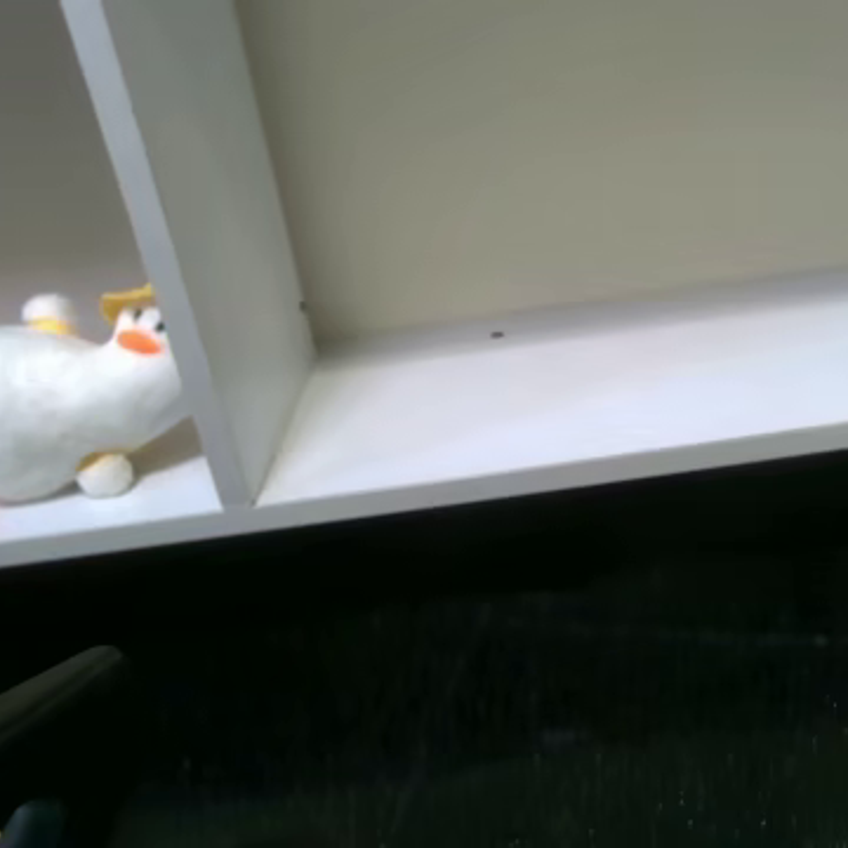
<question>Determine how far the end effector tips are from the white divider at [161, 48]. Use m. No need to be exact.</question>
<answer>~0.28 m</answer>
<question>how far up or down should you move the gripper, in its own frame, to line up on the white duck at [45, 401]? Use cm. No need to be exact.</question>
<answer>down: 6 cm</answer>
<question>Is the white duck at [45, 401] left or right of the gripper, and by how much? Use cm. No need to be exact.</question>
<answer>left: 19 cm</answer>
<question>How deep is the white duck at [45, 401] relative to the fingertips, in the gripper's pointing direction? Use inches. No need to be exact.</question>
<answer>~8 in</answer>
